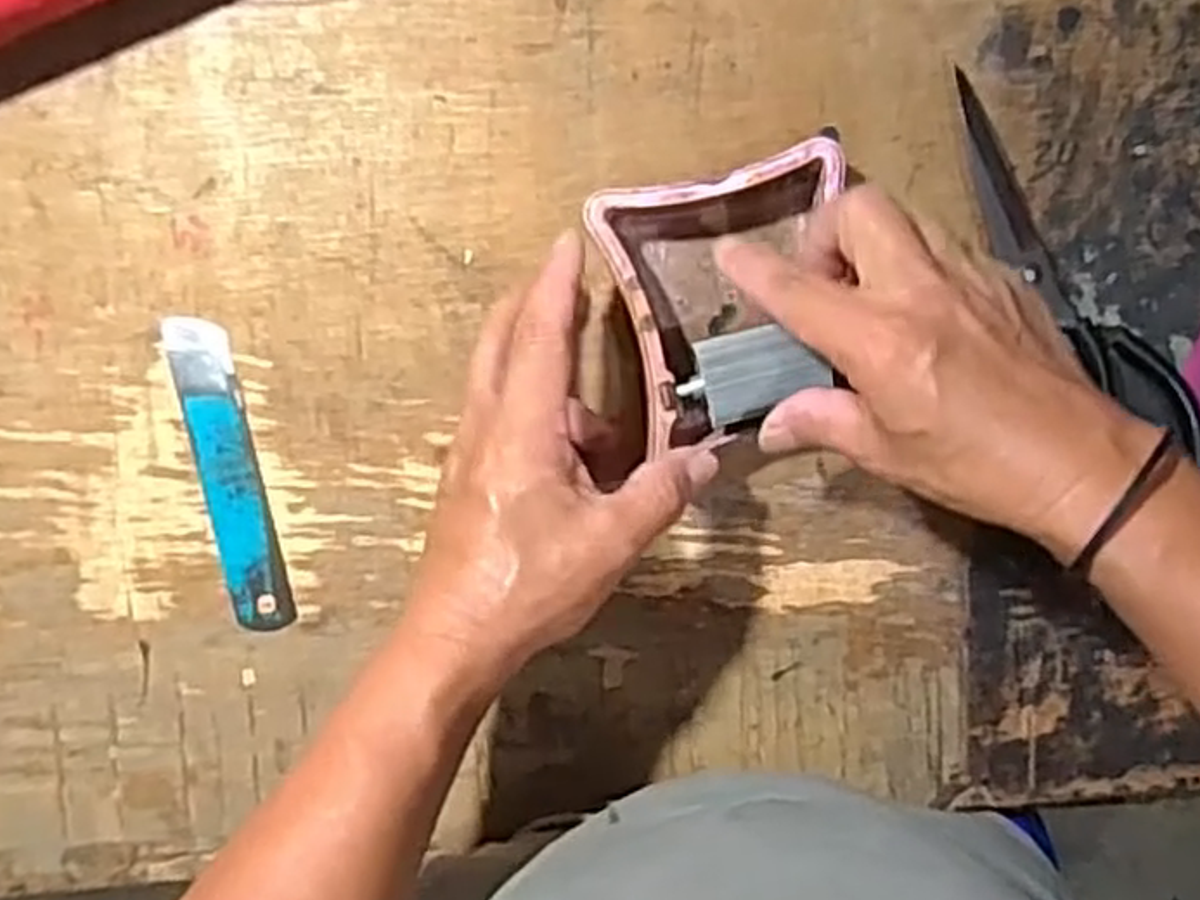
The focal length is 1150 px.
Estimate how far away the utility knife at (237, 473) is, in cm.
46.9
